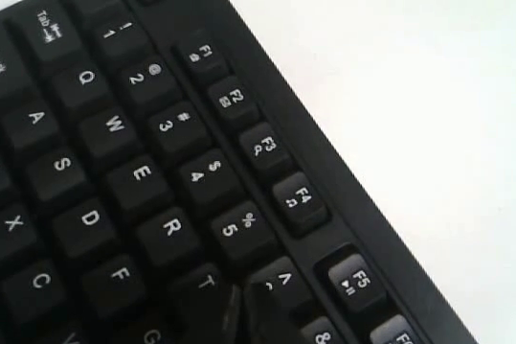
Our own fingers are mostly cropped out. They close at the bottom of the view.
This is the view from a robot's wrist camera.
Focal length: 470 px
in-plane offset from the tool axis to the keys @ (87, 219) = Left by 4 centimeters; up by 2 centimeters
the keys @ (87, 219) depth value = 14 centimeters
